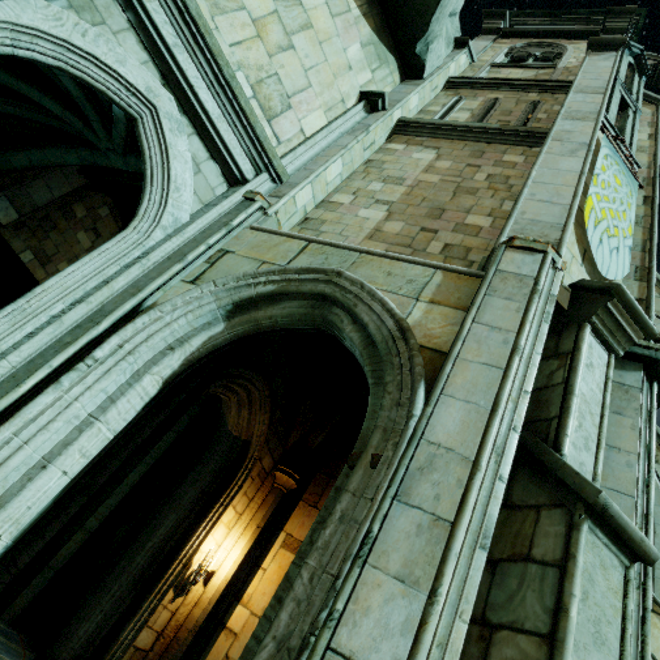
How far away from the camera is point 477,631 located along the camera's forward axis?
285 centimetres

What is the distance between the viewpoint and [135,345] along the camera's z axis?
470cm

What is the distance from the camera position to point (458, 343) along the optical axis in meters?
3.86

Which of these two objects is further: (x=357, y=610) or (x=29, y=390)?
(x=29, y=390)

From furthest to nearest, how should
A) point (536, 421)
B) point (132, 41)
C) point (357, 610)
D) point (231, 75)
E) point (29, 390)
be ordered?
point (231, 75) → point (132, 41) → point (29, 390) → point (536, 421) → point (357, 610)

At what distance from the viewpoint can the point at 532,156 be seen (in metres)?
8.04

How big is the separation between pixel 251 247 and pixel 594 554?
5031mm

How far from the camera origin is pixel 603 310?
445 centimetres

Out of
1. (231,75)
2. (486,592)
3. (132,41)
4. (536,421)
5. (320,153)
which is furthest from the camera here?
(320,153)

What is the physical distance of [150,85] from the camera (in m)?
5.87

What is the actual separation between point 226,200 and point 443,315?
3.84 m

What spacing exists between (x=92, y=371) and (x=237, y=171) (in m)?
3.86

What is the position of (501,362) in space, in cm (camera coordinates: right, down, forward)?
(155, 30, 366)

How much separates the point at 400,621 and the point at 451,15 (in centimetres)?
1538

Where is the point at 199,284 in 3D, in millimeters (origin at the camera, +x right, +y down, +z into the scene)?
(-1608, -565, 5382)

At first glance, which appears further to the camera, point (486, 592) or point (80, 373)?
point (80, 373)

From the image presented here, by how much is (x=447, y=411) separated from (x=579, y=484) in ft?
3.59

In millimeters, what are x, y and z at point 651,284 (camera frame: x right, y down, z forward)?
(4848, -687, 5956)

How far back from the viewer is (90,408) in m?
4.32

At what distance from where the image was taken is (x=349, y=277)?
192 inches

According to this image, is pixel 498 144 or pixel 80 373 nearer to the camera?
pixel 80 373

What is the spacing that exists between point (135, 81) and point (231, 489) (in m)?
6.91

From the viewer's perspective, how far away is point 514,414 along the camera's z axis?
11.2ft
